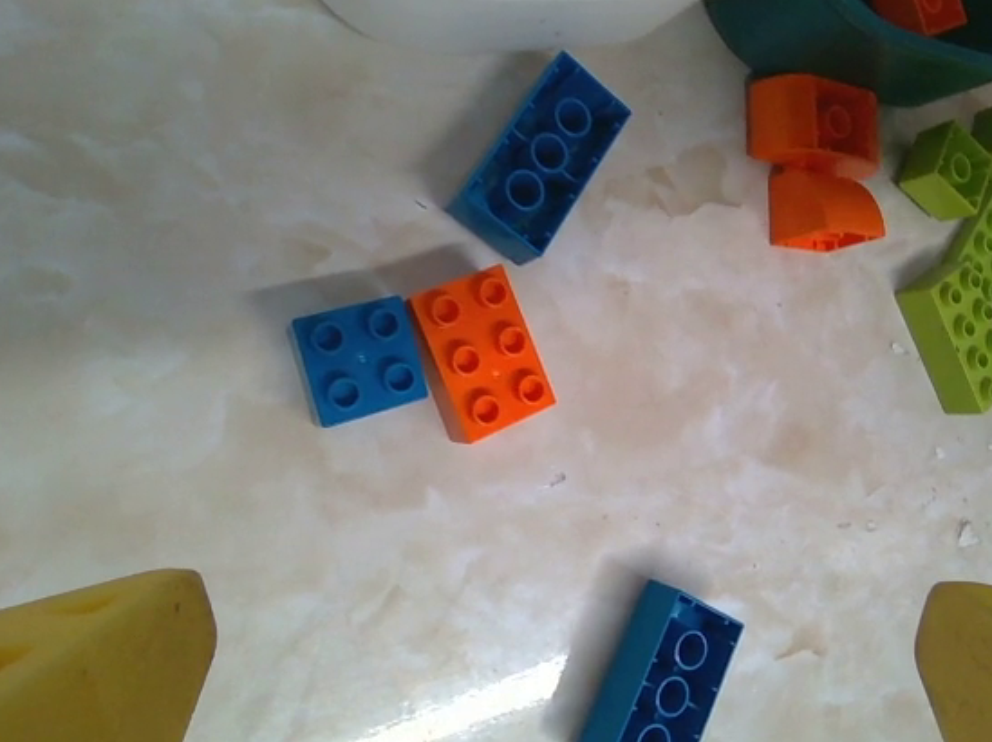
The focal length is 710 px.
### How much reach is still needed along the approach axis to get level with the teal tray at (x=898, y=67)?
About 223 millimeters.

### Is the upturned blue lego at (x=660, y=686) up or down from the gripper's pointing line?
Down.

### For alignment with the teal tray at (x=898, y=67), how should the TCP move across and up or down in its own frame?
Right: 127 millimeters, then up: 52 millimeters.

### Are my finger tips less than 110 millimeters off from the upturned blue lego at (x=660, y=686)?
No.

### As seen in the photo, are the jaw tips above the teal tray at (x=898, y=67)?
No.

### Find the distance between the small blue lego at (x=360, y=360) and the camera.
About 201 millimeters.

